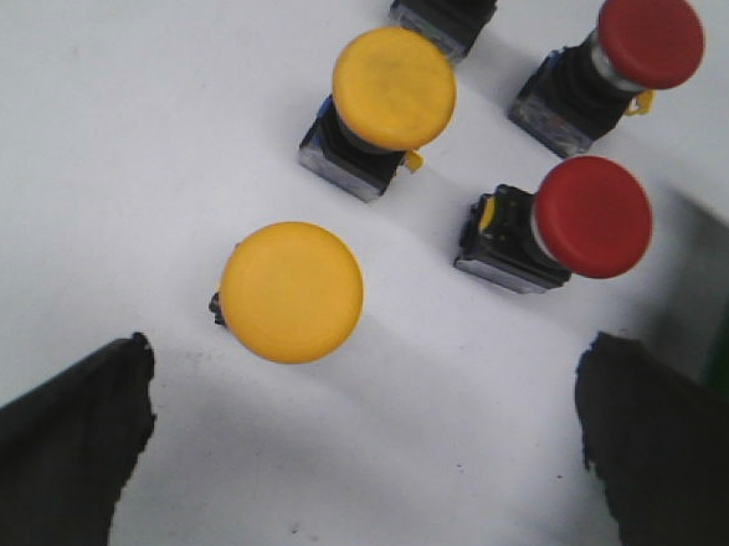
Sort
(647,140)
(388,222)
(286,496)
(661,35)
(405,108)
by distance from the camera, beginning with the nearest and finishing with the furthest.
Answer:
(405,108) < (661,35) < (286,496) < (388,222) < (647,140)

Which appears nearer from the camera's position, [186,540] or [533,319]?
[186,540]

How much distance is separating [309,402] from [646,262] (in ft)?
0.53

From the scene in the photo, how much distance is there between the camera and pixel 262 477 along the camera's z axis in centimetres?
22.6

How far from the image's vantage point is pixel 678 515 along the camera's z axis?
0.278 feet

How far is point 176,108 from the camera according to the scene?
0.773 feet

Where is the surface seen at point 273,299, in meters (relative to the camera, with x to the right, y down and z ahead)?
(-0.024, 0.007, 0.161)

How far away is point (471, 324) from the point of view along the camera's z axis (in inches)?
9.86

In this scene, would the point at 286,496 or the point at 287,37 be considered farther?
the point at 287,37

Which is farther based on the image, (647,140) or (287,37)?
(647,140)

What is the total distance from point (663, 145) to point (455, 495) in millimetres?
183

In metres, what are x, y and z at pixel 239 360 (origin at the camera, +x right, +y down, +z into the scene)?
(-0.047, 0.032, 0.229)

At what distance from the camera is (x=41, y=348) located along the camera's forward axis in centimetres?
21.6

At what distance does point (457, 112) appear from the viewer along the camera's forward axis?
26.2 centimetres

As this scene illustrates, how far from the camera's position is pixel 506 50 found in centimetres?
27.0

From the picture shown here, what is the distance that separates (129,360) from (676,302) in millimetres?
245

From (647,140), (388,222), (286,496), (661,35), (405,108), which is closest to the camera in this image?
(405,108)

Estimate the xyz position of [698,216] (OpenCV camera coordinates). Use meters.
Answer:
(0.154, -0.026, 0.280)

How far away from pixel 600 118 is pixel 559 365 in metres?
0.10

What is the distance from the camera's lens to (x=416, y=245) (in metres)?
0.25

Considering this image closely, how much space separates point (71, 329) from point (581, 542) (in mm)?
211

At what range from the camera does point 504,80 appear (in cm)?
26.8
